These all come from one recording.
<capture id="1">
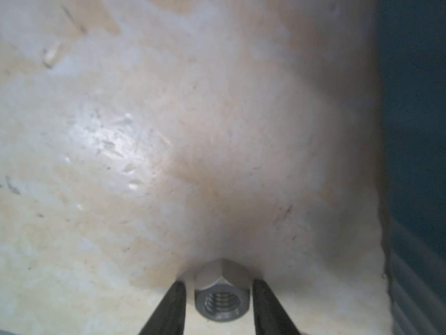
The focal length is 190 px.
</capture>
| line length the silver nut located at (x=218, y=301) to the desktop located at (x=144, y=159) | 7 centimetres. |
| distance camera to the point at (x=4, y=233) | 8 centimetres. |
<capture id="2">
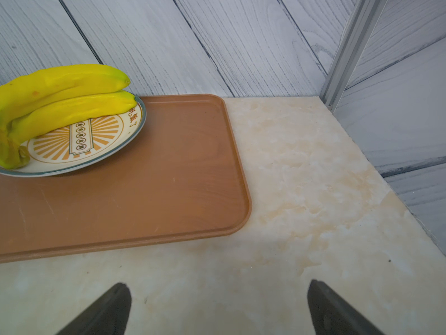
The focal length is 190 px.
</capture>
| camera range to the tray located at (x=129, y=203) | 21 centimetres. |
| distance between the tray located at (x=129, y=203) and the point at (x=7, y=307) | 12 centimetres. |
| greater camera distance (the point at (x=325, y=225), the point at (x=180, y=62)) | The point at (x=180, y=62). |
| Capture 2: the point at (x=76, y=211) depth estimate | 20 centimetres. |
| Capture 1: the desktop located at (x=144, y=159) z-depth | 7 centimetres. |
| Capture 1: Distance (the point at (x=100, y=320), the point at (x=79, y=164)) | 9 centimetres. |
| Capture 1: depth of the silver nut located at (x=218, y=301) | 9 centimetres. |
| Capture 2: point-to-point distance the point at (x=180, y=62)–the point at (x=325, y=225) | 35 centimetres. |
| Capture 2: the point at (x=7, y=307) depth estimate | 14 centimetres. |
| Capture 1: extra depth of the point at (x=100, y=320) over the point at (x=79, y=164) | 3 centimetres. |
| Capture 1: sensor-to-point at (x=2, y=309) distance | 9 centimetres. |
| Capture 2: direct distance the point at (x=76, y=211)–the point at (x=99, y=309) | 17 centimetres. |
